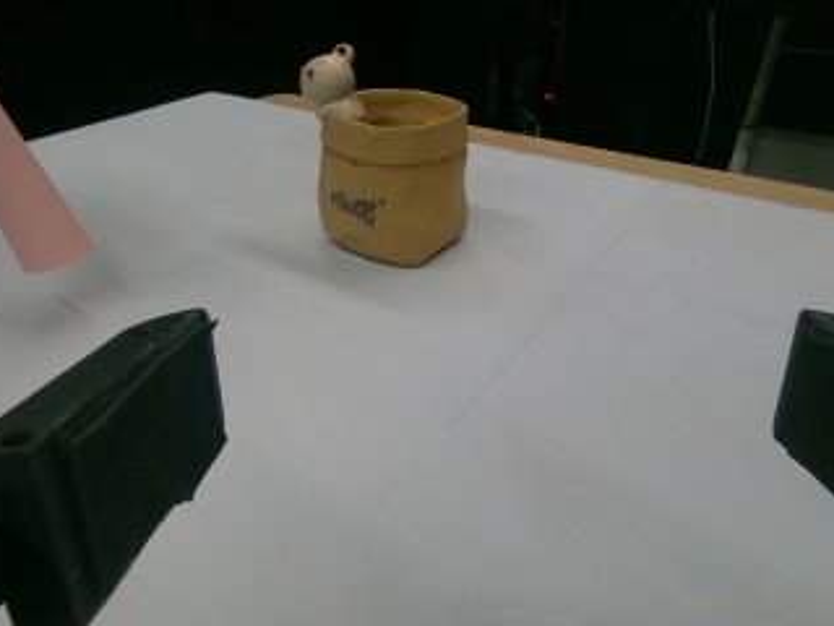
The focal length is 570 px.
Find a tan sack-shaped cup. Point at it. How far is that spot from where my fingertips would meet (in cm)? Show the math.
Where the fingertips would meet: at (494, 345), depth ≈ 11.2 cm
Tan sack-shaped cup: at (392, 189), depth ≈ 28.5 cm
Forward = object depth − fingertip depth = 28.5 − 11.2 = 17.3 cm
Right of the fingertips ≈ -3.8 cm
Down from the fingertips ≈ -6.8 cm
Total distance = √(forward² + right² + down²) = √(17.3² + (-3.8)² + (-6.8)²) = 19.0 cm
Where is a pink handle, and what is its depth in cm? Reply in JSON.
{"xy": [45, 236], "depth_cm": 25.2}
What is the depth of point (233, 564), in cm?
16.8
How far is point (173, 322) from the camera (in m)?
0.08
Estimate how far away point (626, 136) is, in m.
1.67
